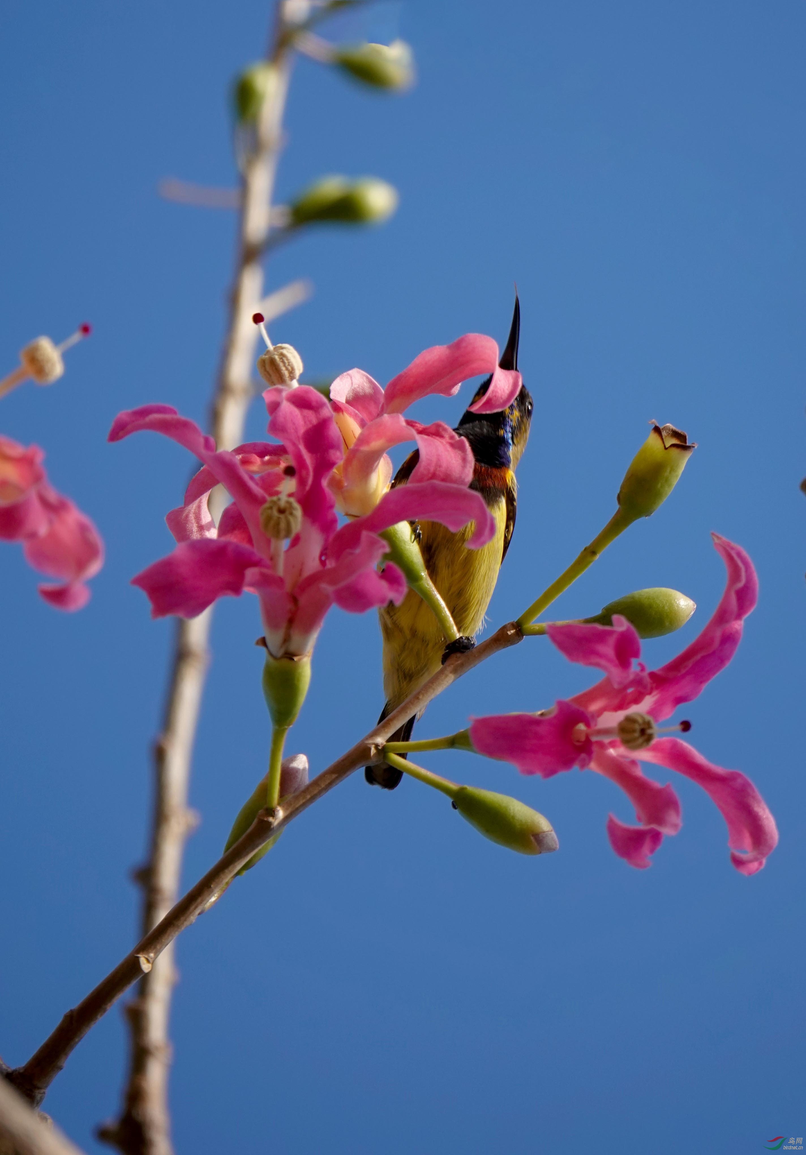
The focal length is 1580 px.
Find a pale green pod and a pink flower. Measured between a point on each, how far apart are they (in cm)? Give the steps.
Pale green pod: pixel (649, 611), depth ≈ 34.5 cm
Pink flower: pixel (280, 517), depth ≈ 29.7 cm
Offset in the image plane ≈ 7.9 cm
Depth offset = 34.5 - 29.7 = 4.8 cm
Total distance = sqrt(offset in the image plane^2 + depth offset^2) = sqrt(7.9^2 + 4.8^2) = 9.2 cm
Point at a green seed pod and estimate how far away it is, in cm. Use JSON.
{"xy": [257, 803], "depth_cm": 33.3}
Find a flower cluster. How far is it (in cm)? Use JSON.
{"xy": [634, 721], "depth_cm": 29.9}
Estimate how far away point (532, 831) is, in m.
0.33
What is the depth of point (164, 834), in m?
0.39
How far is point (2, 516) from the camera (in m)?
0.26
